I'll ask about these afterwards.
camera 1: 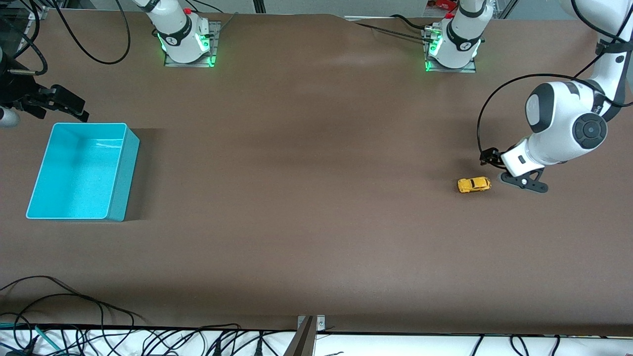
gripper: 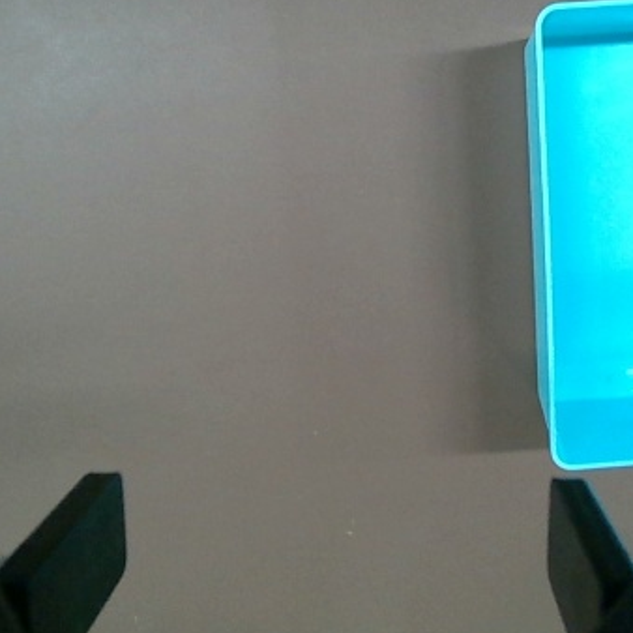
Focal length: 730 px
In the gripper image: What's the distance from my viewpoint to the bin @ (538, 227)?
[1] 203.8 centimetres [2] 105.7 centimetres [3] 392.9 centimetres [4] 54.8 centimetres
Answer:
4
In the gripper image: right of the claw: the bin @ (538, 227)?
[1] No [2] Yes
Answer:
2
